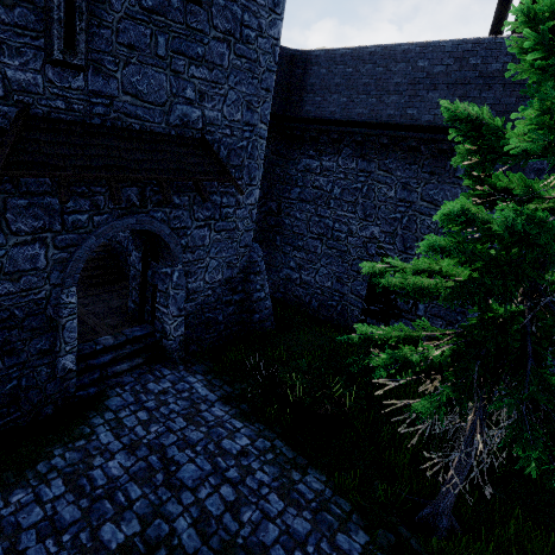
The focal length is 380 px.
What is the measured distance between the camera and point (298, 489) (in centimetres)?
775

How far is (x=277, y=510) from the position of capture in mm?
7205

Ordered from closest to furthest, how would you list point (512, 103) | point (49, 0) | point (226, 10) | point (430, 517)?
1. point (49, 0)
2. point (430, 517)
3. point (226, 10)
4. point (512, 103)

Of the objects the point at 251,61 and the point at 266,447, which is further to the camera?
the point at 251,61

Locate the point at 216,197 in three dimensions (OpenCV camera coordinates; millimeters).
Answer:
(-1826, -2386, 10996)

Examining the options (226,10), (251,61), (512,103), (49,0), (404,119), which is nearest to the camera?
(49,0)

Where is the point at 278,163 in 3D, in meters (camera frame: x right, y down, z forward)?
(0.00, -5.16, 16.83)

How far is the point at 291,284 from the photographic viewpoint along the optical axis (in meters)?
17.8

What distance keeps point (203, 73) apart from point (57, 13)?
371 cm

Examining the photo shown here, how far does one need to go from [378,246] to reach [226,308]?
21.0 feet

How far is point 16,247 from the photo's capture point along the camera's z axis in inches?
277

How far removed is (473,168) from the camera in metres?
6.71

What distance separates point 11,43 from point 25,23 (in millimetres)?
450

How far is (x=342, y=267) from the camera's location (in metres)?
16.1

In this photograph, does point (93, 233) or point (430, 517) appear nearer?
point (430, 517)

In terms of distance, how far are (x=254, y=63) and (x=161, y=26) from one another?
3.26m

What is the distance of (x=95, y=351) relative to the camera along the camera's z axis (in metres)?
10.0

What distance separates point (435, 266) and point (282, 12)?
30.1 feet

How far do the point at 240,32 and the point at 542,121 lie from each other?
8.11m

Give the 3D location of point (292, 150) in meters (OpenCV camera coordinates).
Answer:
(0.62, -5.62, 16.47)

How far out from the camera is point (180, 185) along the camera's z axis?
9.77 m

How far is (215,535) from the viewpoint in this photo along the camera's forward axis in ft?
21.9

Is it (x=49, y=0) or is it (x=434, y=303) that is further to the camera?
(x=434, y=303)
